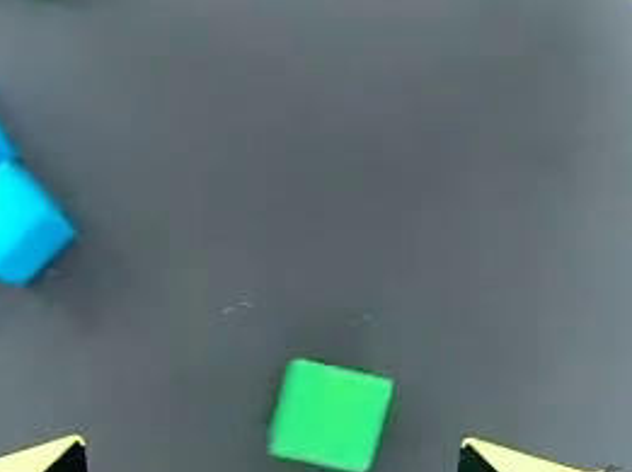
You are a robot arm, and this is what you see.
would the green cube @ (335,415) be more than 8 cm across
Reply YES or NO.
NO

